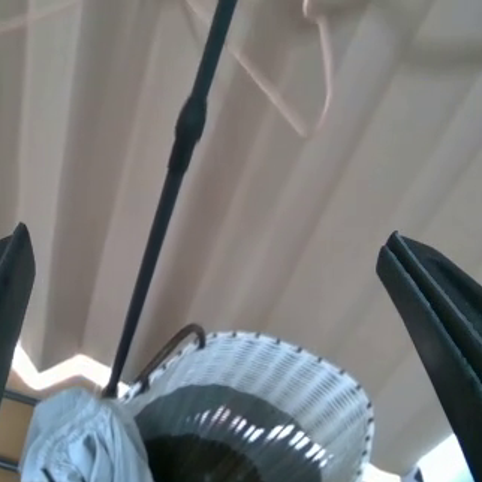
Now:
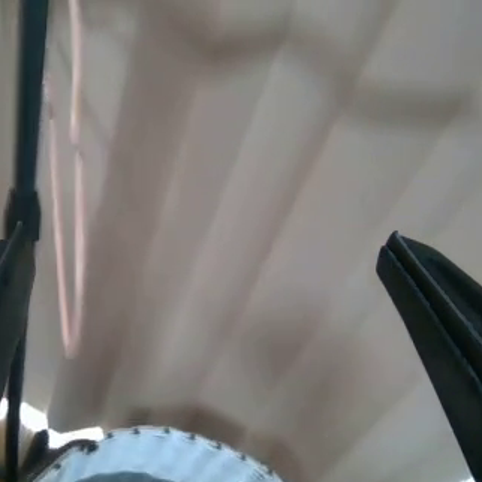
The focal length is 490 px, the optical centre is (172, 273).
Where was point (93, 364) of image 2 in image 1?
[170, 306]
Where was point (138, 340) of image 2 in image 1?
[215, 277]
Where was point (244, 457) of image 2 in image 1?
[320, 359]
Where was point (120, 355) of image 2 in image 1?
[197, 294]
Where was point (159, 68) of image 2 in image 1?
[266, 21]
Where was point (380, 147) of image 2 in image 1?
[430, 82]
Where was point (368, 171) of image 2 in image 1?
[420, 104]
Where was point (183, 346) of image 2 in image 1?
[254, 281]
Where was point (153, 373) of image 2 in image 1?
[224, 311]
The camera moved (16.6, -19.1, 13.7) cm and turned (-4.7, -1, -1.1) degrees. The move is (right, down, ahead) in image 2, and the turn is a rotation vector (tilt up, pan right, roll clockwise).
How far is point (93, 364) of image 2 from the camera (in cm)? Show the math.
Same point in image 1: (170, 306)
Lens distortion: small
Corrected for the turn = (170, 306) rotated by (4.7, 1, 1.1) degrees = (178, 266)
Disparity in y = 266 - 364 = -98 px
Pixels from centre = 266 - 273 = -7 px
Depth = (focal length * move down - pixels from centre * move ahead) / disparity = (490 * (-19.1) - (-7) * 13.7) / (-98) = (-9359 - (-95.9)) / (-98) = -9263.1 / (-98) = 94.5 cm
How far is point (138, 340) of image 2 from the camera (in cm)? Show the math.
Same point in image 1: (215, 277)
Lens distortion: small
Corrected for the turn = (215, 277) rotated by (4.7, 1, 1.1) degrees = (224, 238)
Disparity in y = 238 - 340 = -102 px
Pixels from centre = 238 - 273 = -35 px
Depth = (focal length * move down - pixels from centre * move ahead) / disparity = (490 * (-19.1) - (-35) * 13.7) / (-102) = (-9359 - (-479.5)) / (-102) = -8879.5 / (-102) = 87.1 cm
